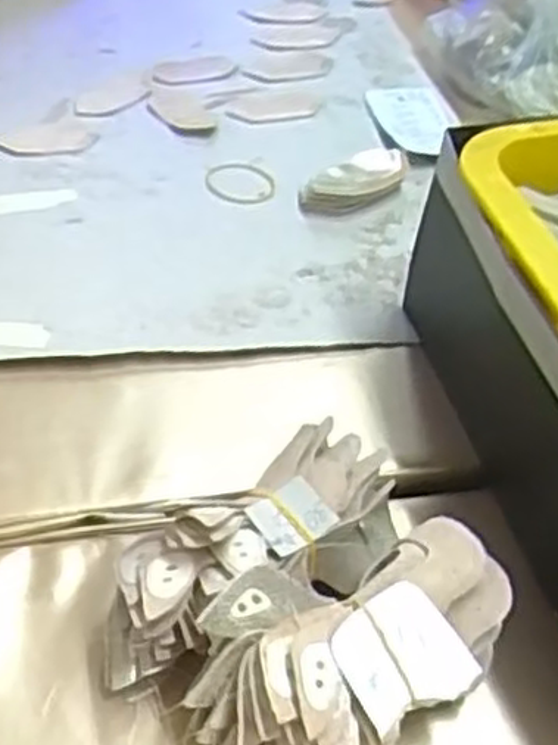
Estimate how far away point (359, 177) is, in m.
0.631
